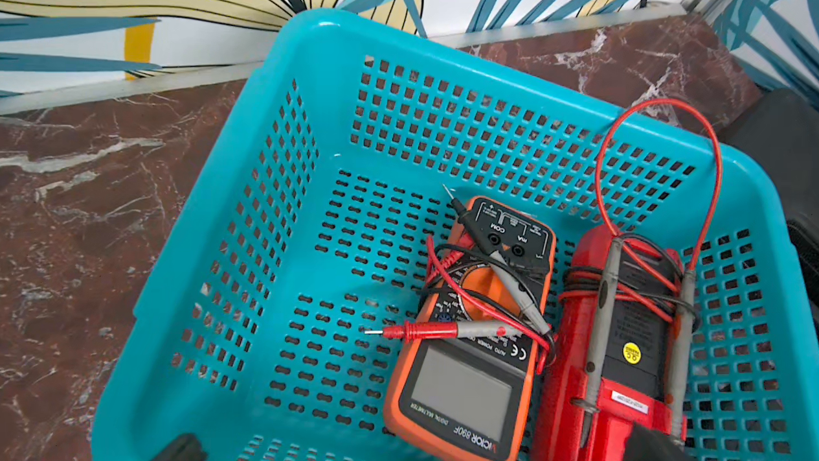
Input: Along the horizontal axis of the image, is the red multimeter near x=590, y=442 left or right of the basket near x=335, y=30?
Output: right
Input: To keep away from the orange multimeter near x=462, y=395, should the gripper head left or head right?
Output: left
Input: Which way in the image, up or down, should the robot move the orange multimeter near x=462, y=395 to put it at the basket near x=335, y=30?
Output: up
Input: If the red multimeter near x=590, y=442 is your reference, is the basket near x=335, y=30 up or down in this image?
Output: up
